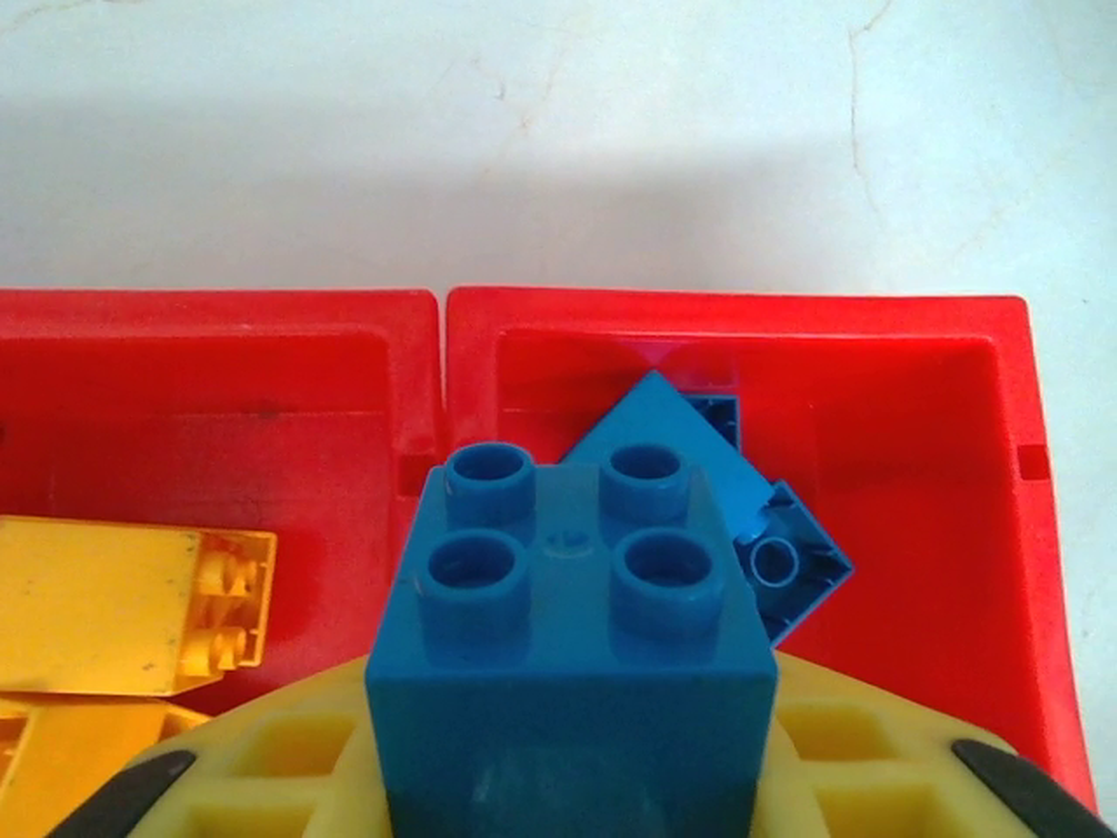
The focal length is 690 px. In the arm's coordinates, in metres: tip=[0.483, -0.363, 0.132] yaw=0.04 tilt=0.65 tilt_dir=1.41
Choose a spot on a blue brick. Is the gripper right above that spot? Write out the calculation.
Blue brick: pixel (573, 673)
Going straight down, the gripper lands at: (570, 673)
Gap right in the picture ≈ -0.005 m
Gap up in the picture ≈ 0.007 m
Picture right, in the arm's axes = (cos(yaw), sin(yaw)) = (cos(0.04), sin(0.04)) = (0.999, 0.040)
Picture up, in the arm's axes = (-sin(yaw), cos(yaw)) = (-0.040, 0.999)
Move = gap right · picture right + gap up · picture up = -0.005 · (0.999, 0.040) + 0.007 · (-0.040, 0.999) = (-0.005, 0.007) m
Target = tip + move = (0.483, -0.363) + (-0.005, 0.007) = (0.478, -0.356) m
Length of the move = √((-0.005)² + 0.007²) = 0.009 m
Lined up (within 0.02 m)? 0.009 < 0.02, so yes
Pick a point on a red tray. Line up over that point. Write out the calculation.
Red tray: pixel (1034, 522)
Going straight down, the gripper lands at: (570, 673)
Gap right in the picture ≈ 0.098 m
Gap up in the picture ≈ 0.020 m
Picture right, in the arm's axes = (cos(yaw), sin(yaw)) = (cos(0.04), sin(0.04)) = (0.999, 0.040)
Picture up, in the arm's axes = (-sin(yaw), cos(yaw)) = (-0.040, 0.999)
Move = gap right · picture right + gap up · picture up = 0.098 · (0.999, 0.040) + 0.020 · (-0.040, 0.999) = (0.097, 0.024) m
Target = tip + move = (0.483, -0.363) + (0.097, 0.024) = (0.580, -0.339) m
Length of the move = √(0.097² + 0.024²) = 0.100 m
Lined up before the move (within 0.02 m)? 0.100 ≥ 0.02, so no
